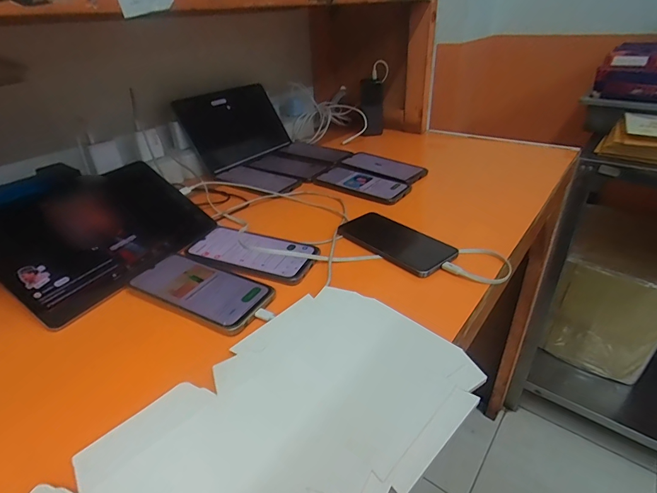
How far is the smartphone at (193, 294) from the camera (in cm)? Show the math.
Opposite edges: (135, 277), (252, 318)
True span across the line of sight ≈ 14.7 cm
Span in the image = √((252 − 135)² + (318 − 277)²) = 124 px
Focal length ≈ 380 px
Depth = focal length × true span ÷ span in the image = 380 × 14.7 ÷ 124 = 45.0 cm
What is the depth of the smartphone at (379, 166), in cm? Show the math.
Opposite edges: (346, 158), (423, 177)
True span across the line of sight ≈ 16.0 cm
Span in the image = √((423 − 346)² + (177 − 158)²) = 79 px
Depth = focal length × true span ÷ span in the image = 380 × 16.0 ÷ 79 = 77.0 cm
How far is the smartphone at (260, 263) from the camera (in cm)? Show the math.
Opposite edges: (198, 240), (309, 268)
True span across the line of sight ≈ 15.4 cm
Span in the image = √((309 − 198)² + (268 − 240)²) = 114 px
Depth = focal length × true span ÷ span in the image = 380 × 15.4 ÷ 114 = 51.3 cm
